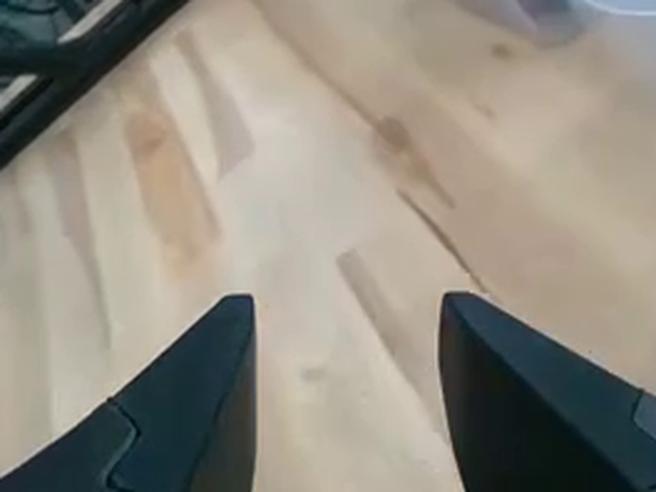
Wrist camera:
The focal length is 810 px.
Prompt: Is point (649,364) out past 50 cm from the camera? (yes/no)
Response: No.

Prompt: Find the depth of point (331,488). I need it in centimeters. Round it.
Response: About 31 cm.

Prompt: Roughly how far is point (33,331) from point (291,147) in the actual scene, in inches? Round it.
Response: Best guess: 8 in.

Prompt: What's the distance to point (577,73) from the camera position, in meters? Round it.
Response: Roughly 0.37 m.

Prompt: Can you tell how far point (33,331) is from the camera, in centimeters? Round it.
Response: It's about 52 cm away.

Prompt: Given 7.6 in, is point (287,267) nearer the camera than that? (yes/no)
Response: No.

